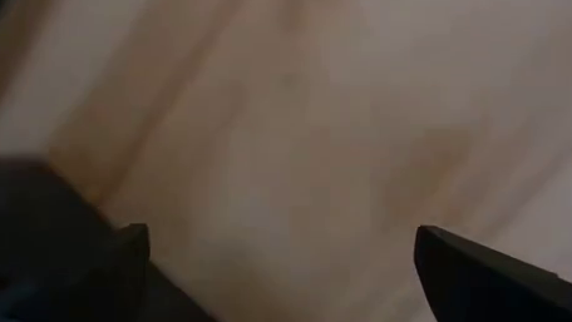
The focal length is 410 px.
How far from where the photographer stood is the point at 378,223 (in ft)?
0.455

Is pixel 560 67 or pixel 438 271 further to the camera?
pixel 560 67

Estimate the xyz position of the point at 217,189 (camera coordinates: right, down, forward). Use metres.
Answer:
(-0.024, 0.010, 0.139)

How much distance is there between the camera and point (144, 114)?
0.445ft

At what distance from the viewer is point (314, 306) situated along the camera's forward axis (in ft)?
0.475

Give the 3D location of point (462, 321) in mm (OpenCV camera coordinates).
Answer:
(38, 35, 90)

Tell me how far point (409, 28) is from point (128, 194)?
0.108 metres

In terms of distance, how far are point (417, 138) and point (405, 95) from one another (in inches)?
0.56

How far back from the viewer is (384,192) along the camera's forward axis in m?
0.137

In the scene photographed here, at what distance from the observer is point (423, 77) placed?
131 mm

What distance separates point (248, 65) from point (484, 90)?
0.242ft

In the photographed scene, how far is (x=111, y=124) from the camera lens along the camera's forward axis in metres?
0.137

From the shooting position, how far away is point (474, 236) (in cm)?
13.8

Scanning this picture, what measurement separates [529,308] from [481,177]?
0.228 ft

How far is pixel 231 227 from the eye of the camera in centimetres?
14.1

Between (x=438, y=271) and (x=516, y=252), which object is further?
(x=516, y=252)

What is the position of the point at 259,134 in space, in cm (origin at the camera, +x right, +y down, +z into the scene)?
(-0.9, -0.9, 13.5)

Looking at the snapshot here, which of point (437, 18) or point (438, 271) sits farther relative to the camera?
point (437, 18)

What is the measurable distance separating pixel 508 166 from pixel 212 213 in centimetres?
9.8

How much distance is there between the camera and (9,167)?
131 millimetres
